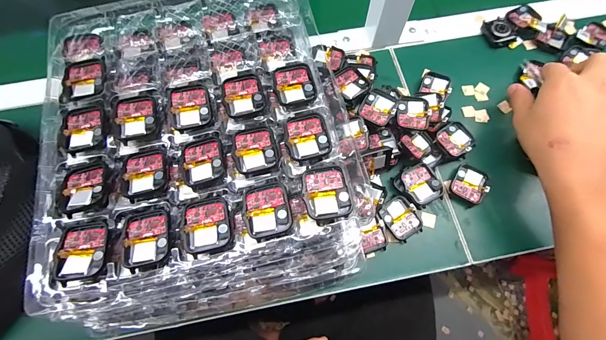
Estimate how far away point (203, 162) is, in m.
0.251
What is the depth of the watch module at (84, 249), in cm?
22.7
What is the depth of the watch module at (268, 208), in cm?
23.8
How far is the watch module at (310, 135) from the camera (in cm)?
25.9
